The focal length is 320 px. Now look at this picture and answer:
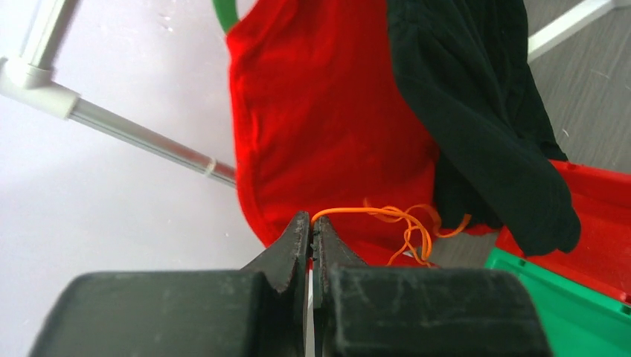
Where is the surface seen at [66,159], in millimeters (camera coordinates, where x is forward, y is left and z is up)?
(431, 337, 28)

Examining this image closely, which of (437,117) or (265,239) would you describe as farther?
(265,239)

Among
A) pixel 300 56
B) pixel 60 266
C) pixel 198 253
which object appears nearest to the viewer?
pixel 300 56

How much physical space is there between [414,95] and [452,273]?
174 millimetres

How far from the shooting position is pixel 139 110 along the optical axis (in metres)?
0.462

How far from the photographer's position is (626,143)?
390mm

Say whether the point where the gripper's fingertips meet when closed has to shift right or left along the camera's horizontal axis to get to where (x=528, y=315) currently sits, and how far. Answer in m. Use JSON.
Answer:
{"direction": "right", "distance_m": 0.024}

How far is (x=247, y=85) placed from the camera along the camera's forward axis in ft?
0.839

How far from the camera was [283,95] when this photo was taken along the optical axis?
0.911 ft

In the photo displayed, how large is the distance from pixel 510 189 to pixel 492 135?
0.041m

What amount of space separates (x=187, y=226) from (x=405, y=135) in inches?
14.80

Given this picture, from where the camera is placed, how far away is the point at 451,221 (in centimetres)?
47.2

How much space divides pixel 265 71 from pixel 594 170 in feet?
1.161

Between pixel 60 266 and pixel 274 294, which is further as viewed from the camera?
pixel 60 266

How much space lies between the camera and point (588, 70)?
0.451 m

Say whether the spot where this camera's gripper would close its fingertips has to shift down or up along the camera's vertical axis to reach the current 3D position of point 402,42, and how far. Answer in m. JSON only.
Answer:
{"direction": "up", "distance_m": 0.096}

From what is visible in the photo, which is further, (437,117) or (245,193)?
(245,193)

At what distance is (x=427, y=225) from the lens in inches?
17.84

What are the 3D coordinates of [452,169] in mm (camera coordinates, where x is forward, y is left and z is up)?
(478, -204, 16)

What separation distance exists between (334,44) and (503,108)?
16.7 centimetres

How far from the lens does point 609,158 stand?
1.297 ft

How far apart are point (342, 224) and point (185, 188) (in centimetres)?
31.3

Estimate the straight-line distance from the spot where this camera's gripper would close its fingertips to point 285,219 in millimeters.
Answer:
120

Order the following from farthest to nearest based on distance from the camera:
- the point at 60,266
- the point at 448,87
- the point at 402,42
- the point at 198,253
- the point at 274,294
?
the point at 198,253, the point at 60,266, the point at 448,87, the point at 402,42, the point at 274,294

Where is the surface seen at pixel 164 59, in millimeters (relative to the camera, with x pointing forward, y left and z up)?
(465, 219, 176)

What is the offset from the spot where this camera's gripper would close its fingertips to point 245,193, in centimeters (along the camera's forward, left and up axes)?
(10.2, 5.2, 0.7)

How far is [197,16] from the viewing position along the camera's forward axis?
47.3 centimetres
